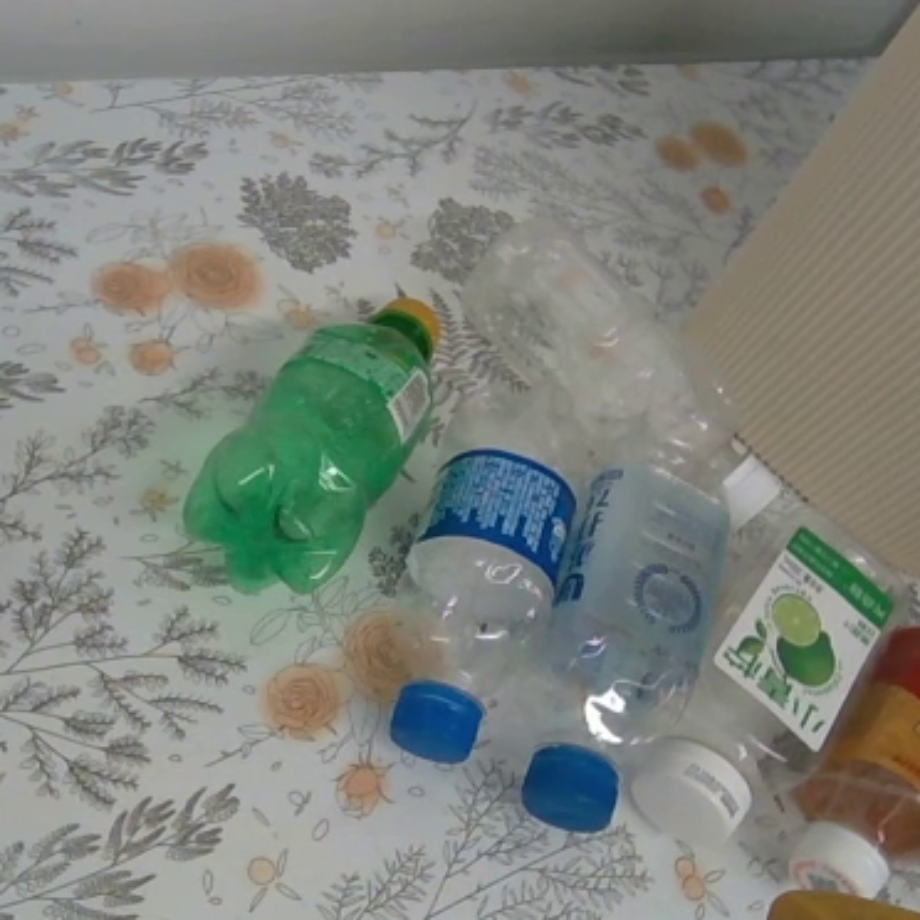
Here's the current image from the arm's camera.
**Before I pick it up, is the green plastic bottle at (288, 485) wider than 4 cm?**
yes

**Before I pick it up, is the blue-capped bottle at (478, 582) wider than 11 cm?**
no

**Tell me the distance between the camera and the blue-capped bottle at (478, 582). Measure in centimetres. Round it. Just the number.**
35

